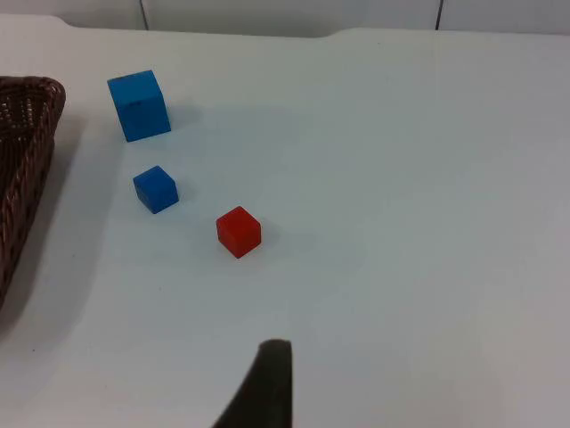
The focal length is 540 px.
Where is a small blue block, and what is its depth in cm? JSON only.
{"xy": [156, 189], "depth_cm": 51.1}
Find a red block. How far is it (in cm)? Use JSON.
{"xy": [238, 231], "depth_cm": 47.4}
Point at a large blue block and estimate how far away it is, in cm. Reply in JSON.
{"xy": [139, 104], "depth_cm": 56.9}
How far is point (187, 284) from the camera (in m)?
0.471
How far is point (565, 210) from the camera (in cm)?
51.2
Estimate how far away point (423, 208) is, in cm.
52.0
